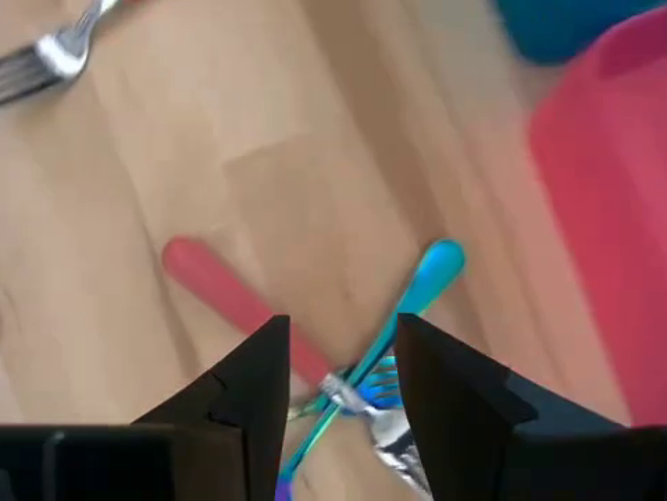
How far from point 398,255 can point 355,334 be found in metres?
0.044

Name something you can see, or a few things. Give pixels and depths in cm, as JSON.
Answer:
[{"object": "crossed teal-handled forks", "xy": [431, 276], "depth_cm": 21.7}, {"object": "red-handled utensil", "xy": [225, 292], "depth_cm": 20.8}]

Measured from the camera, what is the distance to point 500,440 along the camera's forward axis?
6.3 cm

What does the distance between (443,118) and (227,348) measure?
0.507 feet

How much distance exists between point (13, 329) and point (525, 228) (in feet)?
0.843

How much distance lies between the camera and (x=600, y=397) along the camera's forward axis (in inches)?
8.93

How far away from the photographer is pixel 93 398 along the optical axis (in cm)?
21.2

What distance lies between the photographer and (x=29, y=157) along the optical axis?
8.35 inches

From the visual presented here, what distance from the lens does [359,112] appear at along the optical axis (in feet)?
0.731

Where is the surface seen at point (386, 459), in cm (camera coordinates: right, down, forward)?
(2.6, 10.2, 21.9)

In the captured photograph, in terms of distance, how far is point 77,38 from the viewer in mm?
214

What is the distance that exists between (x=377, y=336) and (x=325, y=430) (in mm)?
52

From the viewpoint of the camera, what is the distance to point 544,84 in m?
0.228

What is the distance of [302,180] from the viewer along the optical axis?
220 millimetres

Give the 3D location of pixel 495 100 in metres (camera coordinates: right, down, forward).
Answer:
(0.079, -0.074, 0.227)
